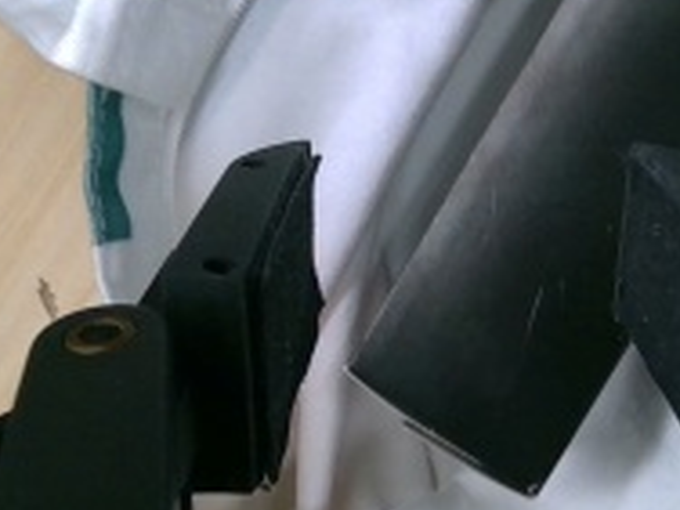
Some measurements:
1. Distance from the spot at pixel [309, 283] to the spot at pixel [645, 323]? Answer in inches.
About 1.8 in apart.
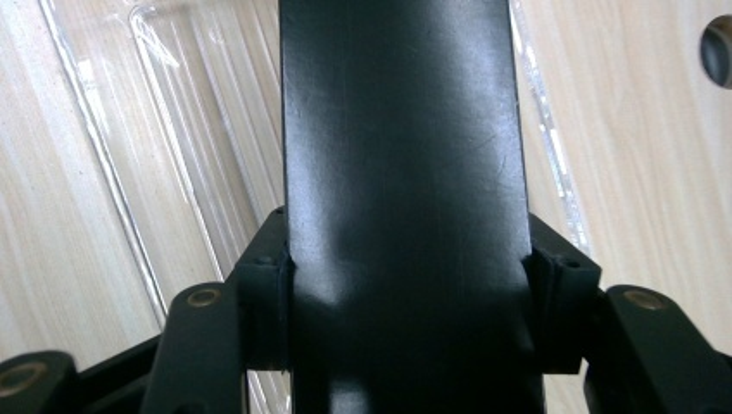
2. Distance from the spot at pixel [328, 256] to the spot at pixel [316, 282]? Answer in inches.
About 0.2 in apart.
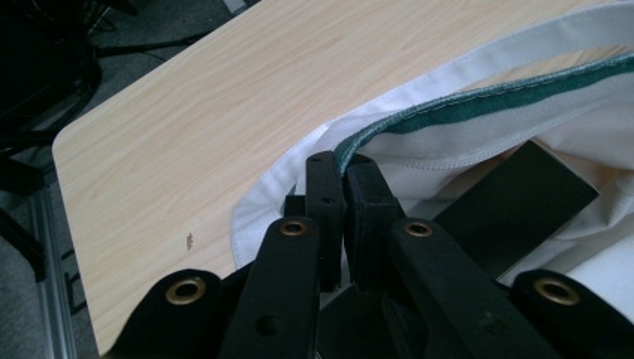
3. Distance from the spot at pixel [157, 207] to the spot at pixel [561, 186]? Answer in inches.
About 12.8 in apart.
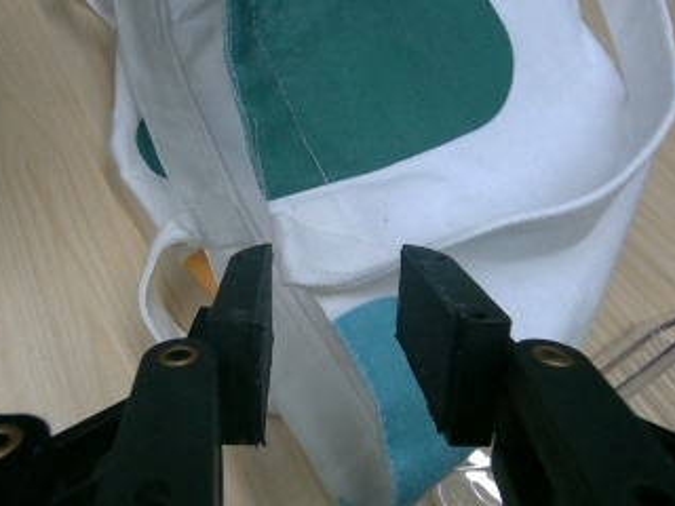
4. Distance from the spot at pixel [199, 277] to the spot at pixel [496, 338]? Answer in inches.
About 6.3 in apart.
